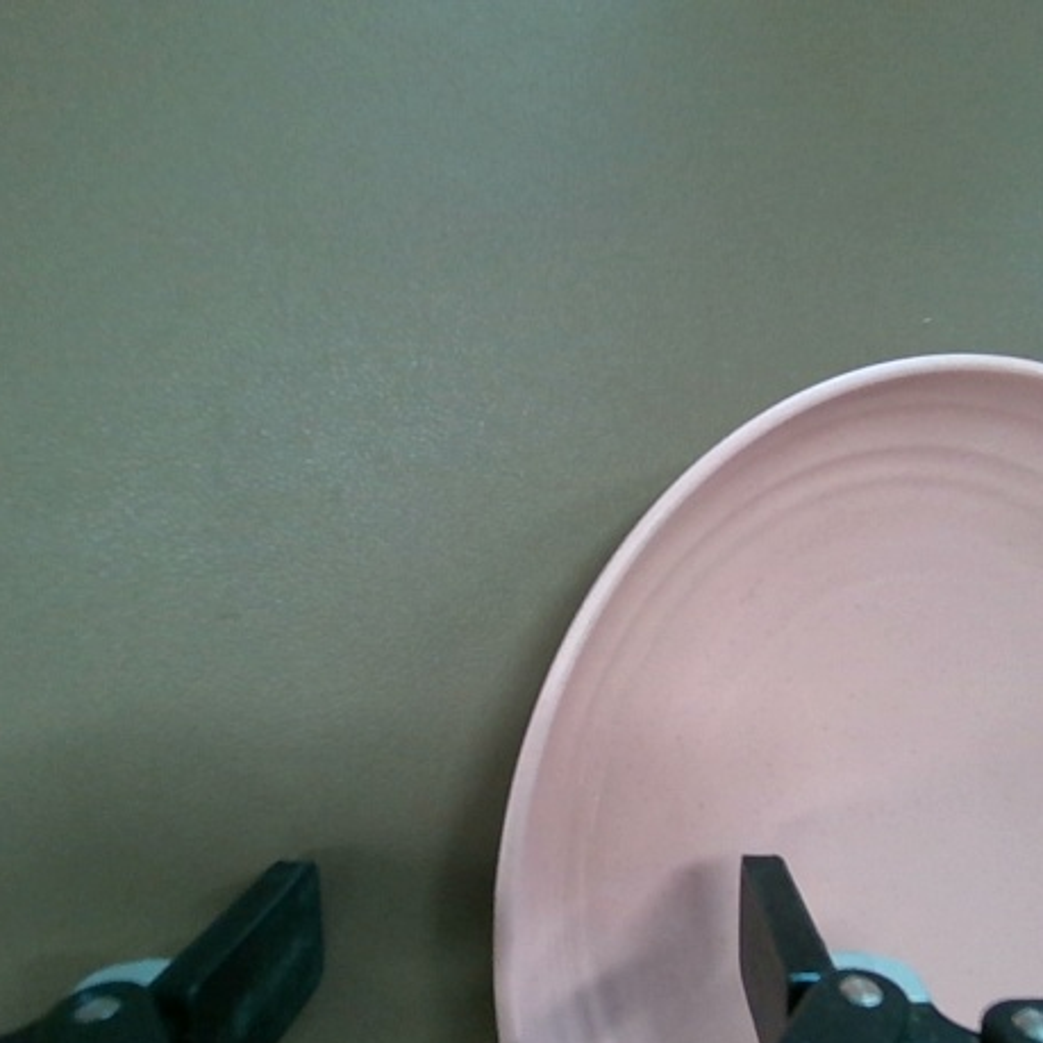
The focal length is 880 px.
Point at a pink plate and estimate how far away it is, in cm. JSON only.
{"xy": [950, 641], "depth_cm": 18.7}
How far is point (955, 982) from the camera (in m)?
0.180
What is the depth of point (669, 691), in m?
0.164
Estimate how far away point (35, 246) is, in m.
0.143
